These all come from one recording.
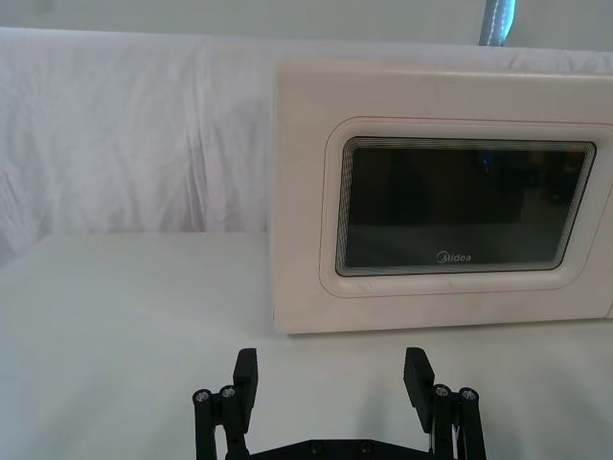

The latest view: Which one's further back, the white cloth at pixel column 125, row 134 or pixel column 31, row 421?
the white cloth at pixel column 125, row 134
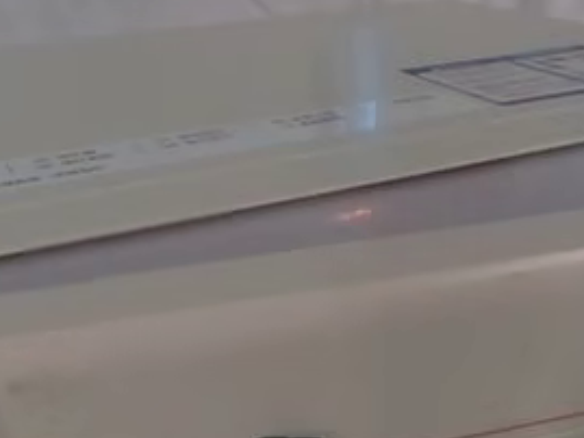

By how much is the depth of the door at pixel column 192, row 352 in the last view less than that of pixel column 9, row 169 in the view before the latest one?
44.4 cm
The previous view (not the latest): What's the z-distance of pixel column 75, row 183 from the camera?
63.2 cm
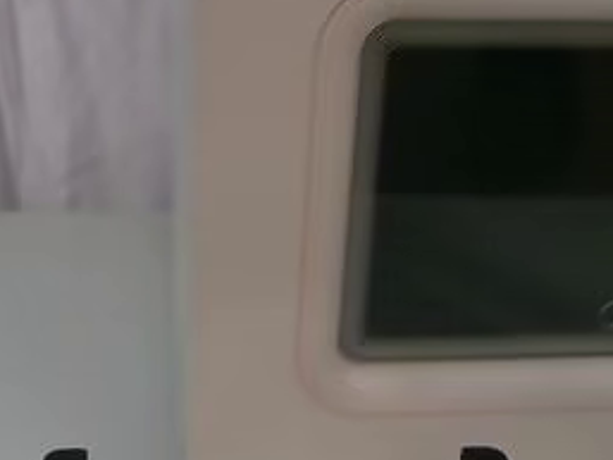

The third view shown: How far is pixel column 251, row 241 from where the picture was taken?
31.0 cm
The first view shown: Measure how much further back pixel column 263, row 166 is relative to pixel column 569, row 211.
30.7 cm
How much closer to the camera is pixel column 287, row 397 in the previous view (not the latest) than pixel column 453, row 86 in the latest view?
12.6 cm
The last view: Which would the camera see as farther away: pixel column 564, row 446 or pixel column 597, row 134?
pixel column 564, row 446
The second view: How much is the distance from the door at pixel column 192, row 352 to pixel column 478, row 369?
6.1 cm
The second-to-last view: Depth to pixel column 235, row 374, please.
17.3 cm
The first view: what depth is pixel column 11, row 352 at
34.6 cm
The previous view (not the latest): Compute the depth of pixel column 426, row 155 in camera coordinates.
24.0 cm
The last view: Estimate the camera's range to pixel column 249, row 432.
34.5 cm
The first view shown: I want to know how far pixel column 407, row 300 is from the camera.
35.7 cm
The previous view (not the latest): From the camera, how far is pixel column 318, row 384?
17.8 cm
